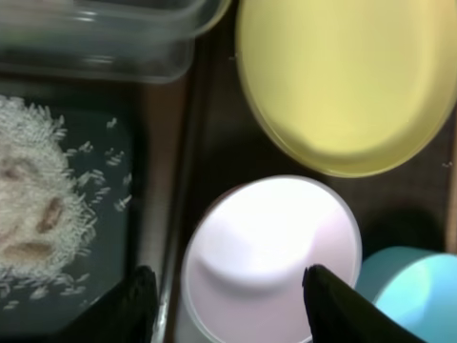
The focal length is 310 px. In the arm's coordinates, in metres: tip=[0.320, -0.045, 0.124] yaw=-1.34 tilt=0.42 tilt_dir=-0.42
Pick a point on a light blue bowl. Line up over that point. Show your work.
Light blue bowl: at (426, 286)
Spot straight below the gripper: (178, 197)
Gap right in the picture ~ 0.224 m
Gap up in the picture ~ -0.091 m
Picture right, in the arm's axes = (cos(yaw), sin(yaw)) = (cos(-1.34), sin(-1.34)) = (0.229, -0.973)
Picture up, in the arm's axes = (-sin(yaw), cos(yaw)) = (0.973, 0.229)
Move = gap right * picture right + gap up * picture up = 0.224 * (0.229, -0.973) + (-0.091) * (0.973, 0.229) = (-0.037, -0.239) m
Target = tip + move = (0.320, -0.045) + (-0.037, -0.239) = (0.283, -0.284) m
Length of the move = sqrt((-0.037)**2 + (-0.239)**2) = 0.242 m
Lined up to begin with (within 0.02 m)? 0.242 >= 0.02, so no
